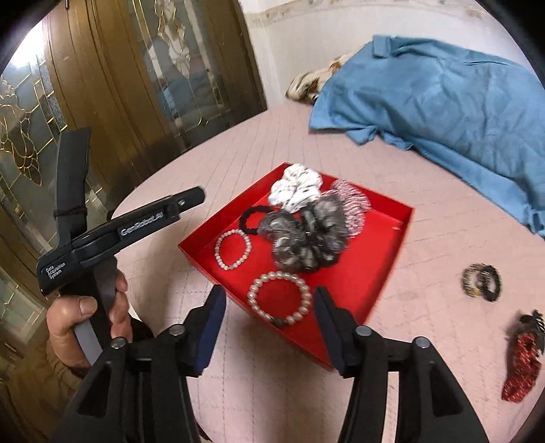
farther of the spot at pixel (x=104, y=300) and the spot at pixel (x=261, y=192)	the spot at pixel (x=261, y=192)
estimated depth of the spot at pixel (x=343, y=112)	48.6 cm
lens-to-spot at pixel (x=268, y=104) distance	105.6 cm
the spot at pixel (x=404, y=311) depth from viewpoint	18.5 cm
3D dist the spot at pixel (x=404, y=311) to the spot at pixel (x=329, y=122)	51.4 cm
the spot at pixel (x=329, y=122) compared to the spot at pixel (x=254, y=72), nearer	the spot at pixel (x=329, y=122)
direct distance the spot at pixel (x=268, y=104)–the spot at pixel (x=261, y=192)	100.3 cm
